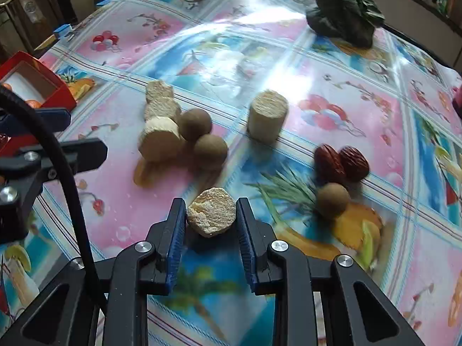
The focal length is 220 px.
[INFO] the pale crumbly fruit chunk @ 211,214 width estimate: 27mm
[INFO] range to the pale crumbly fruit chunk @ 211,214: 115mm
